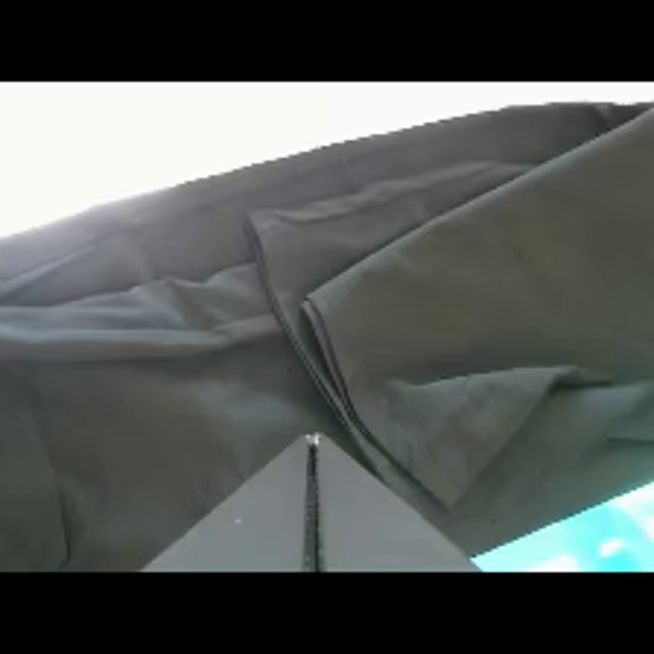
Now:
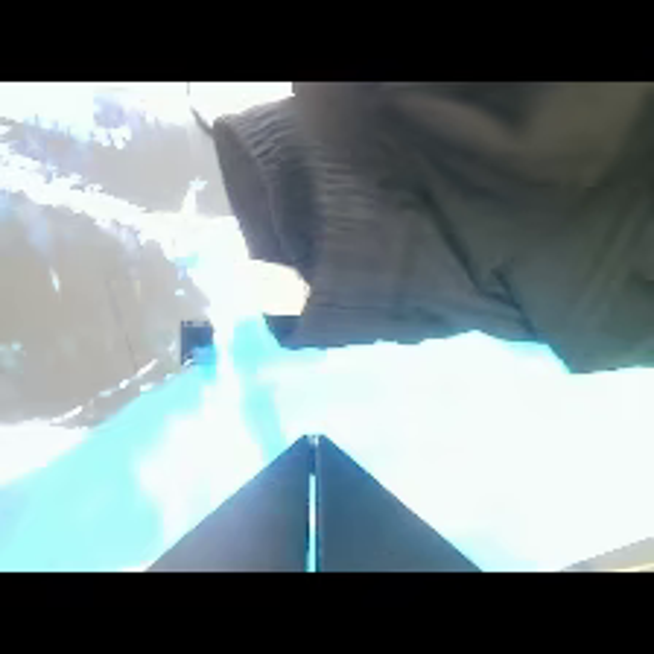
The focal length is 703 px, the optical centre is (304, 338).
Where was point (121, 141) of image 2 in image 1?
out of view
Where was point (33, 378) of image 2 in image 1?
out of view
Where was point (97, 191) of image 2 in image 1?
out of view
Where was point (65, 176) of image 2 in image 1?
out of view
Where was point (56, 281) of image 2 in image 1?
out of view
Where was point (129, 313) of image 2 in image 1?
out of view
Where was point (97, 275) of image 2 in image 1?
out of view
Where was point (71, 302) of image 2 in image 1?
out of view
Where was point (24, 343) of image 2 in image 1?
out of view
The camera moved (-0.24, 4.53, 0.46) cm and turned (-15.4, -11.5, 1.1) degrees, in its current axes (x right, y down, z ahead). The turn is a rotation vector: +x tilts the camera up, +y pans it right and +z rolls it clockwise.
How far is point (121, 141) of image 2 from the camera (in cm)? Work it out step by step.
Same point in image 1: out of view, so can't triangulate
Estimated depth ≈ 36.2 cm
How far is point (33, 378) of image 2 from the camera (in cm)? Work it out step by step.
Same point in image 1: out of view, so can't triangulate
Estimated depth ≈ 37.3 cm
